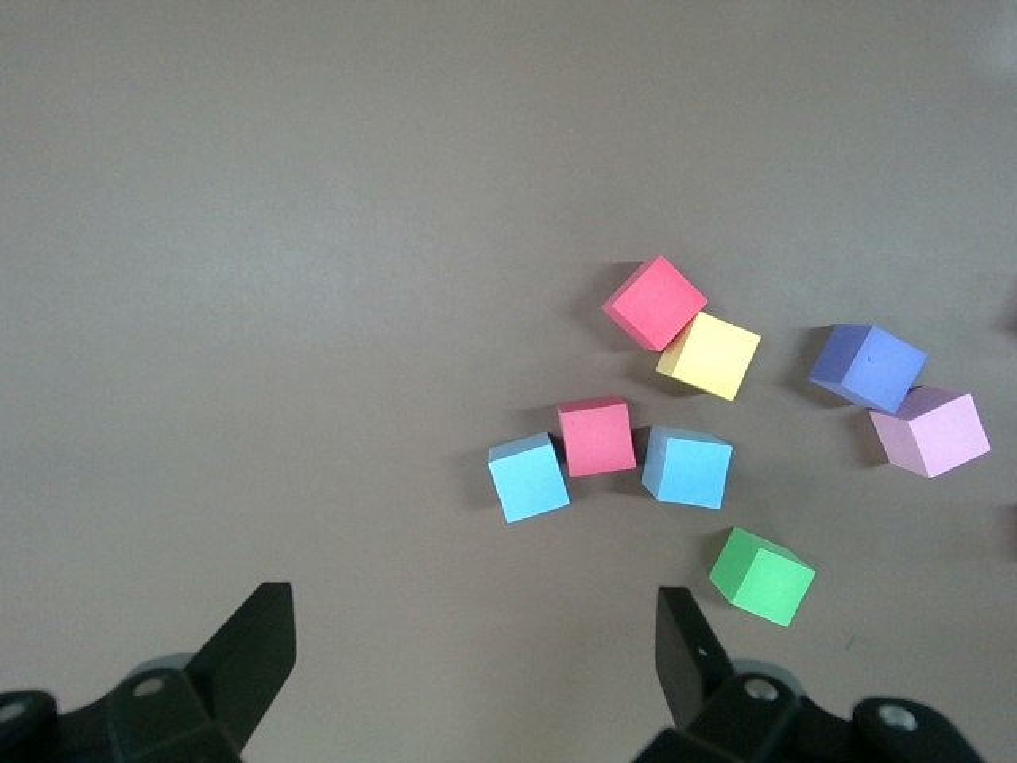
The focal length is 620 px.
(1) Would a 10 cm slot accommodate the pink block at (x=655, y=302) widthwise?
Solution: yep
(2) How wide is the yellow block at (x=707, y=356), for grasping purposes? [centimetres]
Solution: 6.7
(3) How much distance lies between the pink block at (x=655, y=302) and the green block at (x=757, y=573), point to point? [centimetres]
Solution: 26.8
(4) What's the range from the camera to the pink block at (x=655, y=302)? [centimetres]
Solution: 54.0
